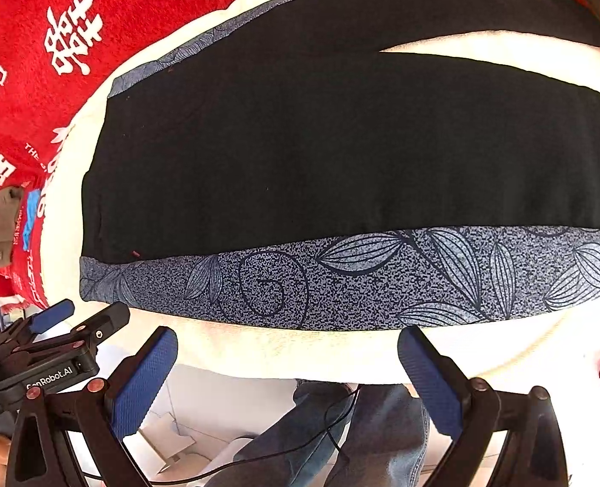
what is distance of the point at (284, 400) to the camera
(Unit: cm)
62.0 centimeters.
Guess how far the point at (136, 196) is from the lens. (Unit: cm)
21.6 centimeters.
I want the one farther from the camera, the point at (201, 103) or the point at (237, 151).
The point at (201, 103).
